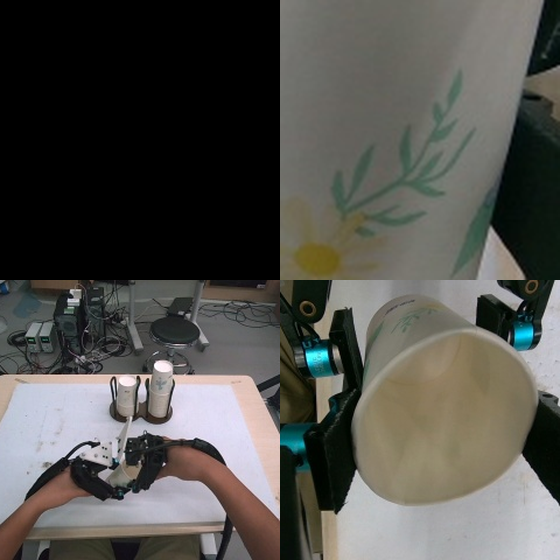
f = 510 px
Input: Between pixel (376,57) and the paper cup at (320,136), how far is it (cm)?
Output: 1.1 cm
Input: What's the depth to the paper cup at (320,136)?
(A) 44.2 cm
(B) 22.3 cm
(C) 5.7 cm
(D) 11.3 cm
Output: C
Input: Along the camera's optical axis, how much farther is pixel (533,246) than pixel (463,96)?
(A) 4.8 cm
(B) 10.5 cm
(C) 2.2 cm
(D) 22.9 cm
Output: C
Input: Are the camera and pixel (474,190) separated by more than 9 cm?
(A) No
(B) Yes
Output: A
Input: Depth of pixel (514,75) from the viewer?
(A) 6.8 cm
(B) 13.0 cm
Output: A
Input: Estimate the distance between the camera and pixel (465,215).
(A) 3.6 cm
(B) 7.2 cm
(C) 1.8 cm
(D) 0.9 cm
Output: B
